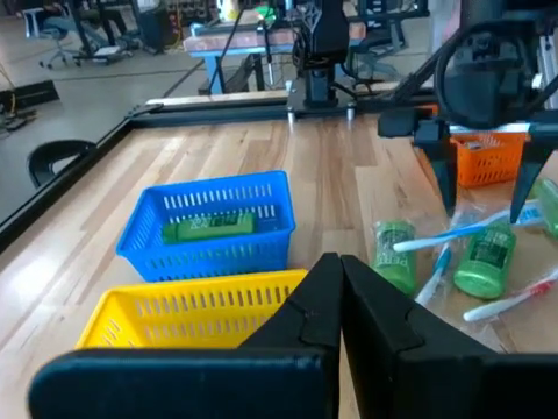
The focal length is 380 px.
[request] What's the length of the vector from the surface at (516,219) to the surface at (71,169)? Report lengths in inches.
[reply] 23.7
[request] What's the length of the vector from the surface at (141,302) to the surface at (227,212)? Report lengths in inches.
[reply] 6.2
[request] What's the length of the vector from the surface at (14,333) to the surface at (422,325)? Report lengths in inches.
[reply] 15.6
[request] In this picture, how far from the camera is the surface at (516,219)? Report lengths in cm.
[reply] 31.8
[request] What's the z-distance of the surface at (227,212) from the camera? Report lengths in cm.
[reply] 42.8
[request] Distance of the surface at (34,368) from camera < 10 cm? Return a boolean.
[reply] False
